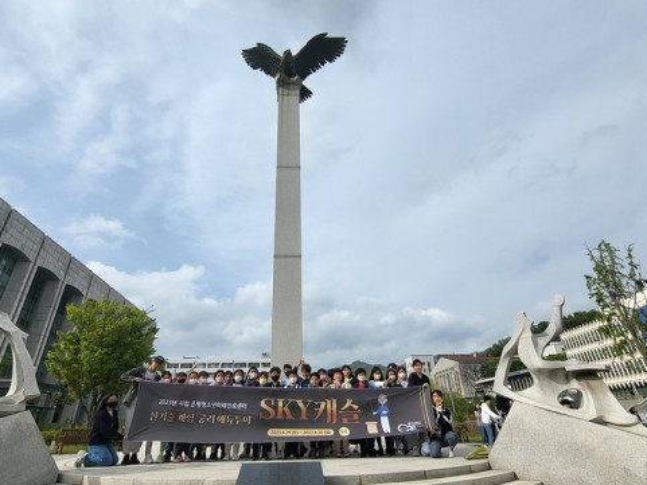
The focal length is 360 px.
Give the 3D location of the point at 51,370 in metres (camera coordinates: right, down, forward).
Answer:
(-16.03, 7.49, 20.14)

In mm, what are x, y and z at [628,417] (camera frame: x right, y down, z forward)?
(3993, 2302, 5052)

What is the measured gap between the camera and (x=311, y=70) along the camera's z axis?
18.6 m

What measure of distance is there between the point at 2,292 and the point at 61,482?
34.0 meters

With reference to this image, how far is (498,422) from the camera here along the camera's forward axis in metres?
10.6

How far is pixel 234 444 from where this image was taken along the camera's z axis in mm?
7175

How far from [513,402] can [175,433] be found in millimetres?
5939

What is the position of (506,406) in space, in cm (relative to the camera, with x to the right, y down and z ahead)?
(454, 411, 940)

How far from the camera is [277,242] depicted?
1439cm

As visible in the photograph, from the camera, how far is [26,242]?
3021cm

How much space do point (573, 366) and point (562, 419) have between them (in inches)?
31.6

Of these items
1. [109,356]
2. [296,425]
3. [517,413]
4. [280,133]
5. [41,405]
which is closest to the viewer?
[517,413]

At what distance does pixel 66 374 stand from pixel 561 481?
2339cm

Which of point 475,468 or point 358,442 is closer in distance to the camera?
point 475,468

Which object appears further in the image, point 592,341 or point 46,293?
point 592,341

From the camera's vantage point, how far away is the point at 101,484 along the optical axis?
4352 mm

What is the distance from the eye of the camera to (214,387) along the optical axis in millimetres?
6934

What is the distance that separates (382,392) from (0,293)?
35926mm

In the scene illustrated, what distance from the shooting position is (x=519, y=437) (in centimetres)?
559

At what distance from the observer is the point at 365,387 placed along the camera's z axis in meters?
8.06

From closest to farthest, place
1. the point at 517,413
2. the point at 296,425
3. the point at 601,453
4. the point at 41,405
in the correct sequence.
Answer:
the point at 601,453 < the point at 517,413 < the point at 296,425 < the point at 41,405

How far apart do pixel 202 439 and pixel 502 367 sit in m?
5.62

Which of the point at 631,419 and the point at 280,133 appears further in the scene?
the point at 280,133
